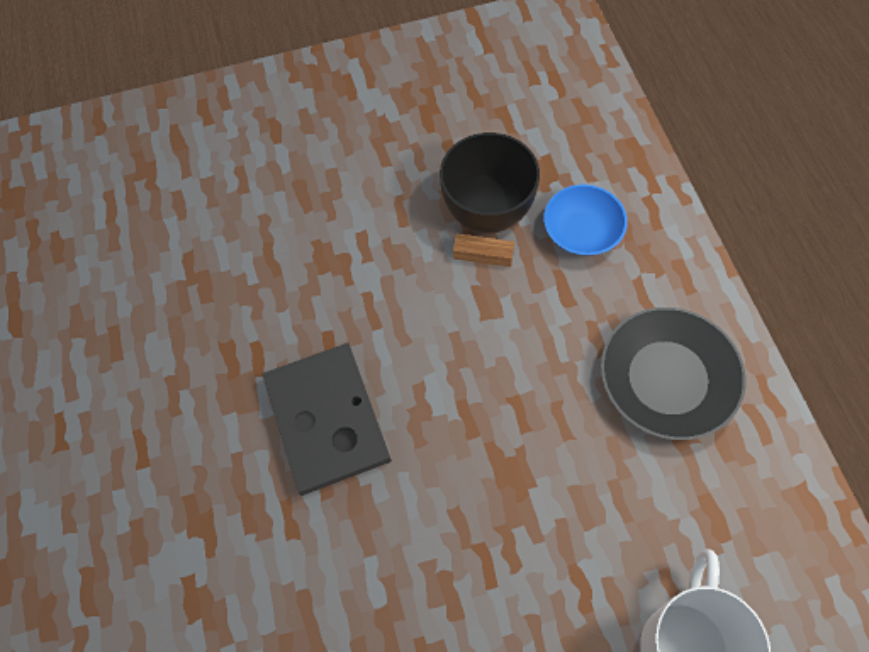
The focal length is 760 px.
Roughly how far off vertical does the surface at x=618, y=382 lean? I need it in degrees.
57
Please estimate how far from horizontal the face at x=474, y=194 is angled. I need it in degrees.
0
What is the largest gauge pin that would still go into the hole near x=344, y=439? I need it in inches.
1.0
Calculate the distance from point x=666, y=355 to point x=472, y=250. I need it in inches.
9.4
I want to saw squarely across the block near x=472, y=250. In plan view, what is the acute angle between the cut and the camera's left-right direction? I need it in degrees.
75
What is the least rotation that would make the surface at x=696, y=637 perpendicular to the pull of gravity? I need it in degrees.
0
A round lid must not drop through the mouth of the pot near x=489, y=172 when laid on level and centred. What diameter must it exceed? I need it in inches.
4.1
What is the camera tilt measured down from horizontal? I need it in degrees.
65
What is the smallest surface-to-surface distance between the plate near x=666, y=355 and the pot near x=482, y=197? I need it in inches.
6.4
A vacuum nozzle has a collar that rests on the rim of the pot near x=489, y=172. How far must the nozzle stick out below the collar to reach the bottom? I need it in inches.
2.4
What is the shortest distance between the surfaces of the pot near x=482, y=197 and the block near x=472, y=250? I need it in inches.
0.3
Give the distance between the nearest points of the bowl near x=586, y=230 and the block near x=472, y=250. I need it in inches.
1.5
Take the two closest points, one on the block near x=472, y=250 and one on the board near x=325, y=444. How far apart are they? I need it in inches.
6.2
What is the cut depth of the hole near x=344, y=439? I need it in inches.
0.4
